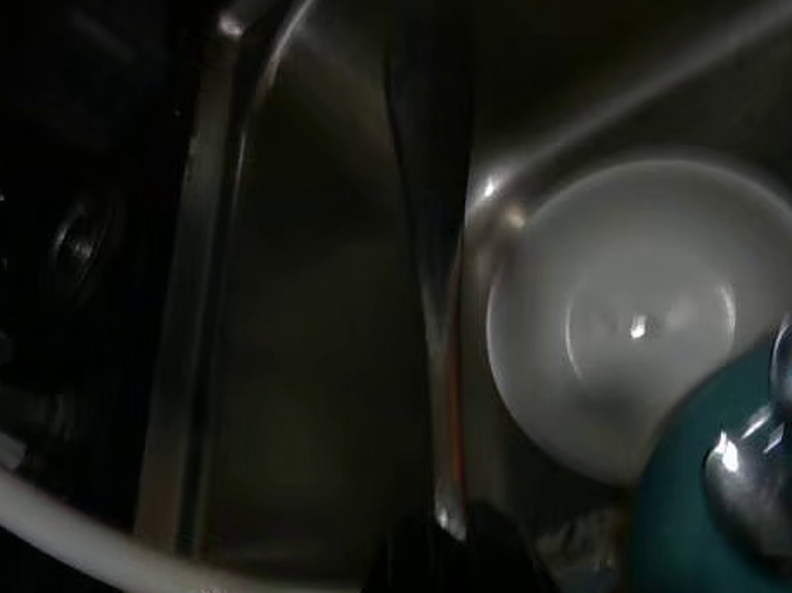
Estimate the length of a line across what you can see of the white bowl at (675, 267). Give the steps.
Real size ≈ 16.8 cm
Opposite edges: (508, 409), (773, 186)
Size in the image = √((773 - 508)² + (409 - 186)²) = 346 px
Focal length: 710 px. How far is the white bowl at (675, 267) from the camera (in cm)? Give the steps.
Depth = focal length × real size / size in the image = 710 × 16.8 / 346 = 34.5 cm
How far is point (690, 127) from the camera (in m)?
0.403
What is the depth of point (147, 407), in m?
0.322
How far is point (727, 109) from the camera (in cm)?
39.1
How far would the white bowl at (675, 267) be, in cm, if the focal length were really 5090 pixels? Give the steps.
Depth = focal length × real size / size in the image = 5090 × 16.8 / 346 = 247.1 cm
